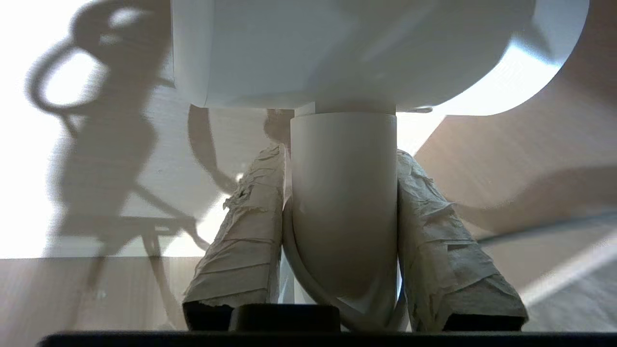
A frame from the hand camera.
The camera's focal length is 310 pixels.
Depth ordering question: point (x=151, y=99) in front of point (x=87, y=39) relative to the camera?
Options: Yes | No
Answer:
No
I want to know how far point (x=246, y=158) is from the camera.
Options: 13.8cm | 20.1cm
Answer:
20.1cm
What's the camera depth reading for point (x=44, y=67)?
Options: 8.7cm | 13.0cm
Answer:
13.0cm
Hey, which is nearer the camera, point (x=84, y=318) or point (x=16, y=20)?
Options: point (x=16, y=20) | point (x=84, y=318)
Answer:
point (x=16, y=20)
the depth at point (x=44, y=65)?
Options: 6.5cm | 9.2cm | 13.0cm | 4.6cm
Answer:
13.0cm
